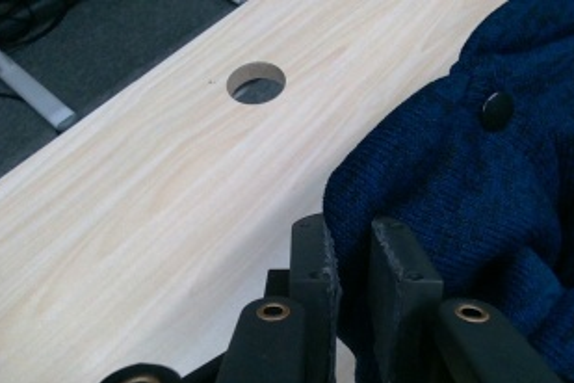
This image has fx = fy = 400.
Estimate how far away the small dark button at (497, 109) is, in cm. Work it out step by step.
True span ≈ 1.0 cm
Edges: (488, 128), (506, 93)
Span in the image = √((506 − 488)² + (128 − 93)²) = 39 px
Distance = focal length × true span ÷ span in the image = 400 × 1.0 ÷ 39 = 10.3 cm
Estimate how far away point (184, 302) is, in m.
0.253
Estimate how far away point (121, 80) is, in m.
1.343
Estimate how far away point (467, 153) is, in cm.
9.9
